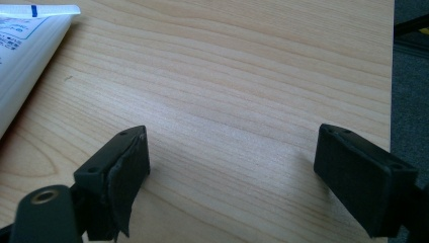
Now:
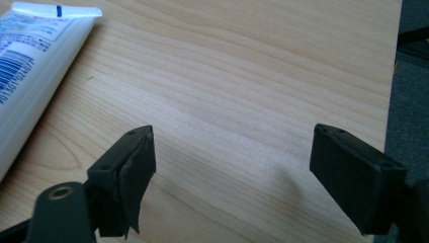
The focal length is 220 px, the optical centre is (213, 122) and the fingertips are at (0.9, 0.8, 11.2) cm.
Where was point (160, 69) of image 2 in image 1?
[143, 64]
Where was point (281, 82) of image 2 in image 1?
[274, 70]
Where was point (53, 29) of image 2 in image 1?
[24, 27]
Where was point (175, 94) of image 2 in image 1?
[160, 89]
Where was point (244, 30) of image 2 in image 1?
[231, 20]
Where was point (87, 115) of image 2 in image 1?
[65, 117]
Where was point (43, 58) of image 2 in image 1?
[12, 56]
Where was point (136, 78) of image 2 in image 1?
[117, 75]
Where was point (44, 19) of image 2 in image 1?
[17, 20]
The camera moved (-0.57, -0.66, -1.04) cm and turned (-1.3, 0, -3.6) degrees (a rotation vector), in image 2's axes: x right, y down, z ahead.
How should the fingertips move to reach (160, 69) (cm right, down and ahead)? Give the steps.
Same point in image 1: (143, 64)
Lens distortion: small
Without the rotation = (143, 64) rotated by (1.3, 0, 3.6) degrees = (147, 54)
Parallax in y = 54 - 69 = -15 px
Pixels from centre = 54 - 122 = -68 px
Depth = (focal length · move down - pixels from centre · move ahead) / parallax = (220 · (-0.66) - (-68) · (-1.04)) / (-15) = (-145.2 - 70.72) / (-15) = -215.92 / (-15) = 14.4 cm
Right of the camera = (x - centre x) · depth / focal length = (160 - 213) · 14.4 / 220 = -3.5 cm
Down from the camera = (y - centre y) · depth / focal length = (69 - 122) · 14.4 / 220 = -3.5 cm
From the fingertips = (right, down, depth) - fingertips = (-3.5, -3.5, 14.4) - (0.9, 0.8, 11.2) = (-4.4, -4.3, 3.2) cm
Would closing now pinch that exact spot? no
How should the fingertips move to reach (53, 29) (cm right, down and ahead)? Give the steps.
Same point in image 1: (24, 27)
Lens distortion: small
Without the rotation = (24, 27) rotated by (1.3, 0, 3.6) degrees = (29, 9)
Parallax in x = 29 - 53 = -24 px
Pixels from centre = 29 - 213 = -184 px
Depth = (focal length · move right - pixels from centre · move ahead) / parallax = (220 · (-0.57) - (-184) · (-1.04)) / (-24) = (-125.4 - 191.36) / (-24) = -316.76 / (-24) = 13.2 cm
Right of the camera = (x - centre x) · depth / focal length = (53 - 213) · 13.2 / 220 = -9.6 cm
Down from the camera = (y - centre y) · depth / focal length = (29 - 122) · 13.2 / 220 = -5.6 cm
From the fingertips = (right, down, depth) - fingertips = (-9.6, -5.6, 13.2) - (0.9, 0.8, 11.2) = (-10.5, -6.4, 2.0) cm
Would closing now pinch that exact spot? no
